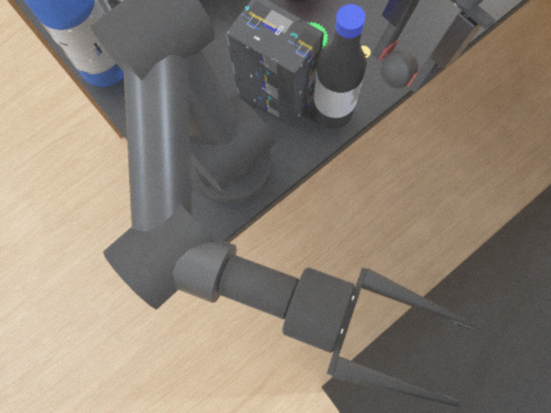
[request] Which object has the greater depth, the bottle at (x=340, y=70) or the spot at (x=247, y=180)?
[reply] Farther: the spot at (x=247, y=180)
[request] Which object has the greater depth, the ball at (x=399, y=68) or the spot at (x=261, y=101)?
[reply] Farther: the spot at (x=261, y=101)
[request] Which object has the greater depth, the spot at (x=346, y=113) or the box at (x=275, y=58)?
[reply] Farther: the spot at (x=346, y=113)
[request] Which object has the greater depth, the spot at (x=138, y=240) or the spot at (x=276, y=114)?
[reply] Farther: the spot at (x=276, y=114)
